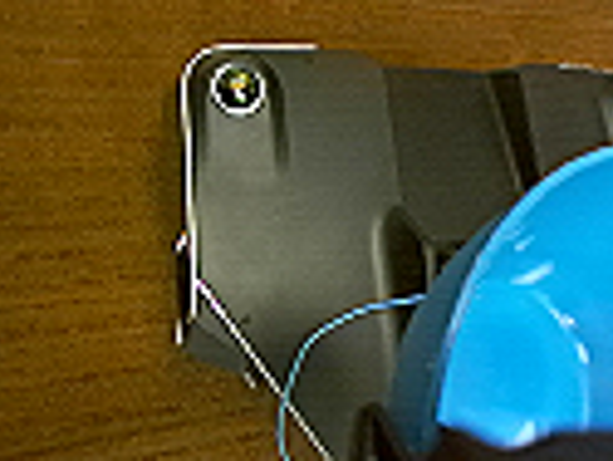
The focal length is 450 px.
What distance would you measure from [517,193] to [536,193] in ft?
1.547

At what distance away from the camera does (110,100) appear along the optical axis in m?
0.697

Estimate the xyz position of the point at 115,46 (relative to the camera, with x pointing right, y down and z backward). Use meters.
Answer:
(-0.304, -0.293, -0.708)

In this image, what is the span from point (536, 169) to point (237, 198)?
1.247 ft

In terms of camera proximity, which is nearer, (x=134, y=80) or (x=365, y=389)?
(x=365, y=389)

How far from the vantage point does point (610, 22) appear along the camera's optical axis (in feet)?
3.109

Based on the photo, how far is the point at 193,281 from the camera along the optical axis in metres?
0.411

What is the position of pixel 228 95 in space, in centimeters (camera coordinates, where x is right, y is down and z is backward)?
(-8.0, -13.7, -45.3)

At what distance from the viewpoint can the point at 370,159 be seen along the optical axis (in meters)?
0.479

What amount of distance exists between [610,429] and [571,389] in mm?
18

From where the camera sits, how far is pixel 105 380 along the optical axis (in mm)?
670

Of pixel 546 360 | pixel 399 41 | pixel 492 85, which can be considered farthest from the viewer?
pixel 399 41

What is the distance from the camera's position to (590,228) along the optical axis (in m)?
0.168

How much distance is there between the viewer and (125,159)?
702 millimetres

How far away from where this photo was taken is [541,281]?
7.37 inches

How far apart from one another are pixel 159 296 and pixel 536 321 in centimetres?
60.9

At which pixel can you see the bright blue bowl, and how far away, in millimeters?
(586,306), 186 millimeters

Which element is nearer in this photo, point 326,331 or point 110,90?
point 326,331
